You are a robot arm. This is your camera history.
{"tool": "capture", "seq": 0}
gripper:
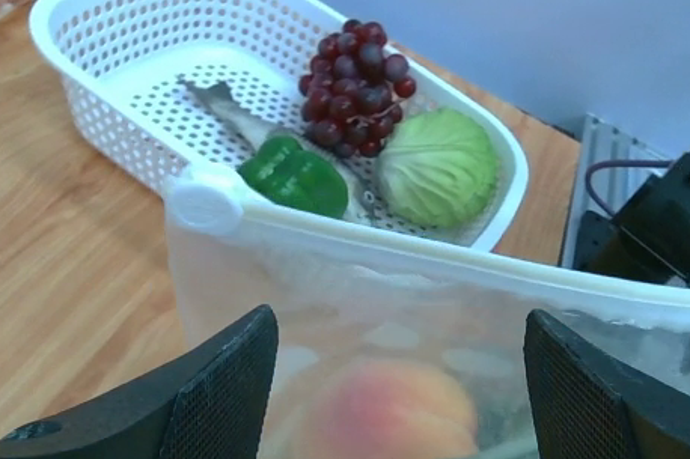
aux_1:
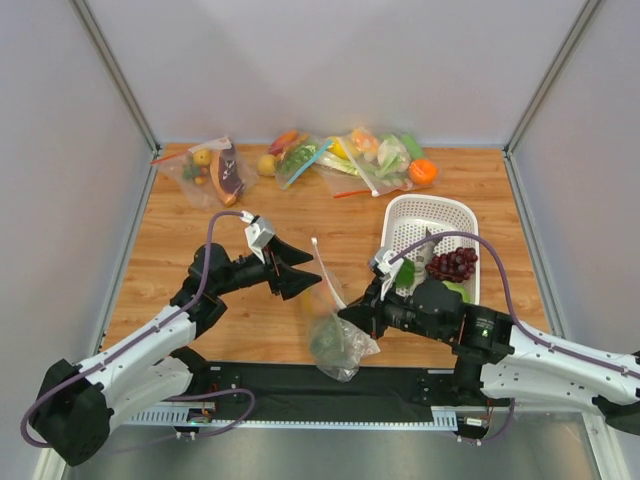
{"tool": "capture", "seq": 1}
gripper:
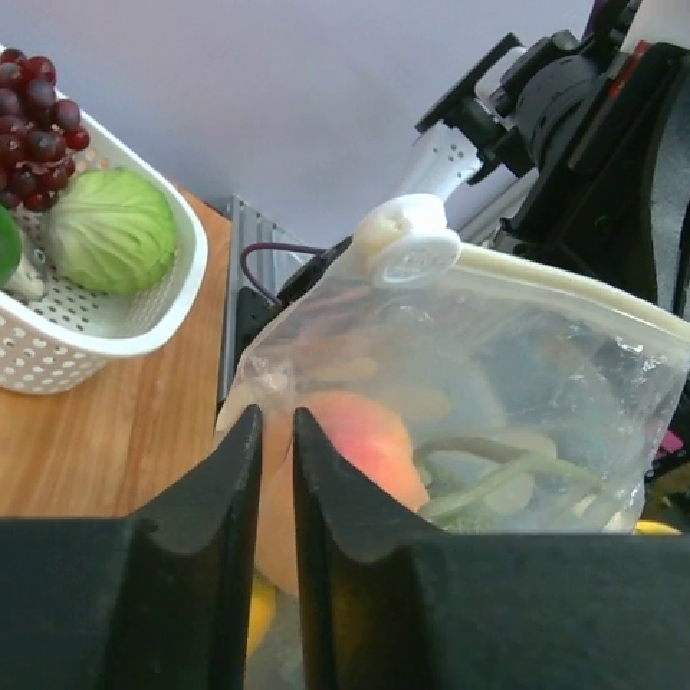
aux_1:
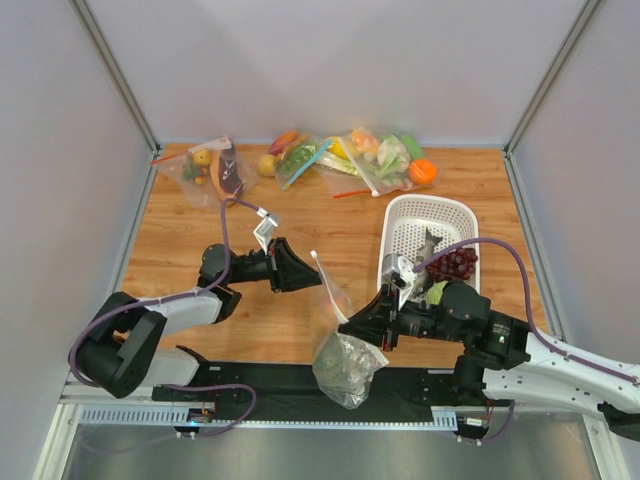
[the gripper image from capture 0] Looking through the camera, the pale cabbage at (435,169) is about 17.6 inches away.
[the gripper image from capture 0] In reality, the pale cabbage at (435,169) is 3.6 inches wide.
